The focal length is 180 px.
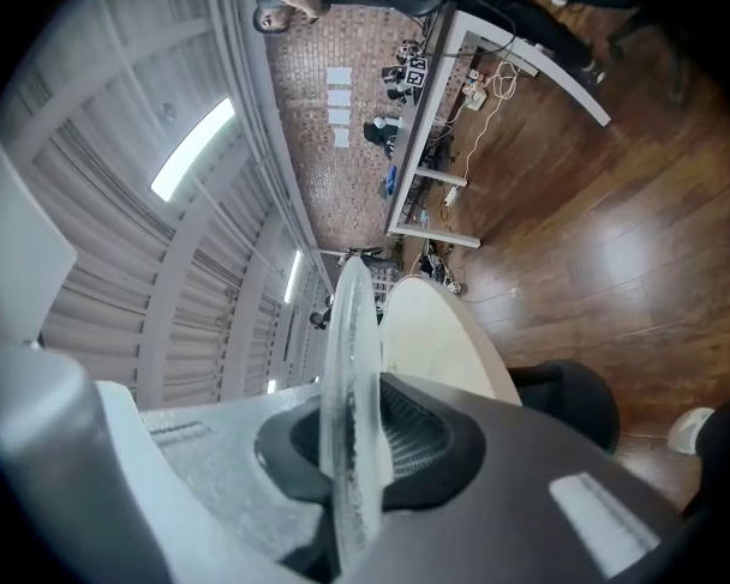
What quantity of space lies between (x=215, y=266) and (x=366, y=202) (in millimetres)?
2736

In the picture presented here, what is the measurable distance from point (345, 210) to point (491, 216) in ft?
9.98

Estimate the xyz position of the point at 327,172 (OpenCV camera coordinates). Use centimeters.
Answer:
(-64.8, -199.3, 264.9)

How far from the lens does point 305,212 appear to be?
3.69m

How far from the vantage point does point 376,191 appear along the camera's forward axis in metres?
2.92

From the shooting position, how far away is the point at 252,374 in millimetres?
3307

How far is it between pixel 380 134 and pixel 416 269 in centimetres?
191.6

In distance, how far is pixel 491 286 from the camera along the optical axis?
0.98 meters

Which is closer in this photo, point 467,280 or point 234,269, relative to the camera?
point 467,280

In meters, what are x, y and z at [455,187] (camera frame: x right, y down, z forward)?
(0.890, -1.036, 1.511)

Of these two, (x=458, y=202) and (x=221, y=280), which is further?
(x=221, y=280)

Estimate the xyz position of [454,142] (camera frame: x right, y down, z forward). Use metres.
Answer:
(0.962, -1.646, 1.489)

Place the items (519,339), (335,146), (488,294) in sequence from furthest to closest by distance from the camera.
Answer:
(335,146) → (488,294) → (519,339)

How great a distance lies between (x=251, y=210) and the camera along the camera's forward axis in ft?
8.68

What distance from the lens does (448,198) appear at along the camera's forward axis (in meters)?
1.67

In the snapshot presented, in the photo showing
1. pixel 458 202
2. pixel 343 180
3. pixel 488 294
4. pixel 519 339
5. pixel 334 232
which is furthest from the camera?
pixel 334 232

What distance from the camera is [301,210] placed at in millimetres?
3598

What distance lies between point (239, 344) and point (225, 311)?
0.57 m

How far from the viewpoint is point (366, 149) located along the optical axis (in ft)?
7.14

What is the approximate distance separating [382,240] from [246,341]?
3.55 meters

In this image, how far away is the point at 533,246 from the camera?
25.89 inches

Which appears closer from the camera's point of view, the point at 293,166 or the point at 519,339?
the point at 519,339

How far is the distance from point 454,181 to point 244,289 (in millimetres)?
3287
